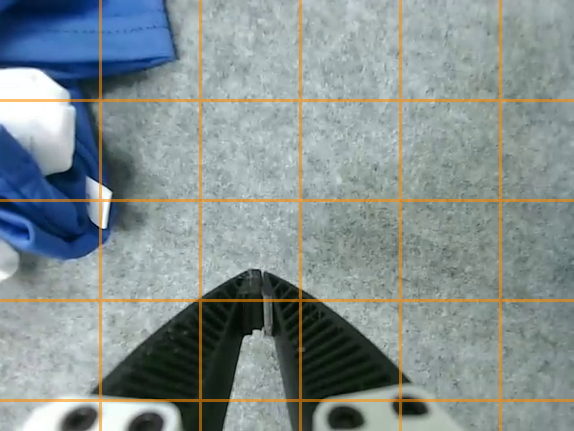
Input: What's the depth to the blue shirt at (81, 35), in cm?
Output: Somewhere near 14.2 cm.
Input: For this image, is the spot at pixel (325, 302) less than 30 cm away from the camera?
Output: yes
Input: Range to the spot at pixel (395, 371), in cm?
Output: 8.6 cm or so.
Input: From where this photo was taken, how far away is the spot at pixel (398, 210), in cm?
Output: It's roughly 16.2 cm from the lens.
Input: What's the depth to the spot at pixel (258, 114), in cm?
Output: About 15.7 cm.
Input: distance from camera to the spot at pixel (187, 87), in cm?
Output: Looks like 15.6 cm.
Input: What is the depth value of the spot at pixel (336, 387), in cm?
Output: Roughly 8.4 cm.
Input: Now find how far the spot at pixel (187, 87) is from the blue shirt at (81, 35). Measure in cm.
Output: I get 3.9 cm.
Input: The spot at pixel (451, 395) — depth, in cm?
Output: Somewhere near 17.2 cm.
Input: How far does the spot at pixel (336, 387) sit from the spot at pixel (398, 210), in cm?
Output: 9.3 cm or so.
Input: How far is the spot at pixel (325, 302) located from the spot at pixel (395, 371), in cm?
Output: Approximately 8.1 cm.
